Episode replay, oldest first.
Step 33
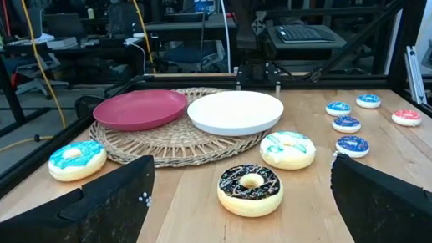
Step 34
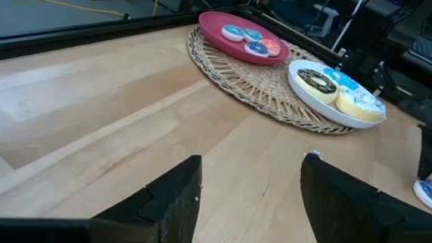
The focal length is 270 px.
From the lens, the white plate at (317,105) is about 44.1 centimetres away.
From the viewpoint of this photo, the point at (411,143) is 51.5 centimetres away.
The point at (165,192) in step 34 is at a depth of 7.1 centimetres.
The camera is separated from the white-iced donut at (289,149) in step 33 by 40.0 centimetres.
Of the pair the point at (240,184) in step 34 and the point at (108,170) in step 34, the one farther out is the point at (240,184) in step 34.
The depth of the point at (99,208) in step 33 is 6.5 centimetres.
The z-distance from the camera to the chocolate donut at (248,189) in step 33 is 32.6 centimetres.
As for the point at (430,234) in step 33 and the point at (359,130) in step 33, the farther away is the point at (359,130) in step 33.
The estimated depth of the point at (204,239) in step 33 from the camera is 29.3 centimetres.
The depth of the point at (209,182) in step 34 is 27.0 centimetres.
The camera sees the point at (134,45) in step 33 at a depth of 160.6 centimetres.
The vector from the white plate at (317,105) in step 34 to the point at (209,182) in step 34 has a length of 25.7 centimetres.
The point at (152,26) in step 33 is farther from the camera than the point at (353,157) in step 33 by 62.8 centimetres.
